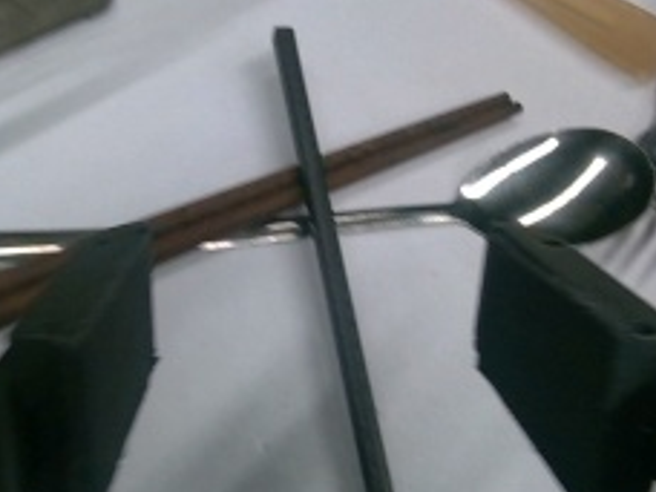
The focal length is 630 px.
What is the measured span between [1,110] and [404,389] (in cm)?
13.3

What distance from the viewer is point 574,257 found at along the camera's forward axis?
3.58 inches

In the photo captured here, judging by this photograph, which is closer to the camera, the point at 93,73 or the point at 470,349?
the point at 470,349

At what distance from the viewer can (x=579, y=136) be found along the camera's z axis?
18.1cm

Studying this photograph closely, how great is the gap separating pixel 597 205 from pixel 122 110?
0.14 m

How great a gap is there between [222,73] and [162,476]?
12.3 cm

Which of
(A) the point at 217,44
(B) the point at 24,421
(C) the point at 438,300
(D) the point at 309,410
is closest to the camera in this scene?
(B) the point at 24,421

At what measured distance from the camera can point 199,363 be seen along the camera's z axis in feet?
0.47

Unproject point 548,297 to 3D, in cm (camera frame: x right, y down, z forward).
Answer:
(2.8, 0.7, 8.4)

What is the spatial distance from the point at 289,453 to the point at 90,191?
0.276 ft

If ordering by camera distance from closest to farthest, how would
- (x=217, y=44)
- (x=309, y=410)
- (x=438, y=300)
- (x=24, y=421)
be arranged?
(x=24, y=421), (x=309, y=410), (x=438, y=300), (x=217, y=44)

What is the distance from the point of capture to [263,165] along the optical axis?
0.586 feet

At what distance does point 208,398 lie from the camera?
138 millimetres

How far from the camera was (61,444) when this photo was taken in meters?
0.07

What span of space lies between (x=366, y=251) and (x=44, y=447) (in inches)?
4.47

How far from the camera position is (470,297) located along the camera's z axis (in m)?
0.17

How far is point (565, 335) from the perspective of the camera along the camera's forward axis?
8.1 cm

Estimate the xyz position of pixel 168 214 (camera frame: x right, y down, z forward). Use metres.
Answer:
(-0.041, -0.008, 0.158)

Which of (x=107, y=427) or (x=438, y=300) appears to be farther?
(x=438, y=300)

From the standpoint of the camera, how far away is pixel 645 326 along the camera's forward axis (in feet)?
0.24

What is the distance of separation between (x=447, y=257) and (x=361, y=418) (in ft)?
0.18

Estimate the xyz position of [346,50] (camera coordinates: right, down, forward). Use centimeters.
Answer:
(0.6, -6.7, 21.4)

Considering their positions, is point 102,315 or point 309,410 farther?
point 309,410
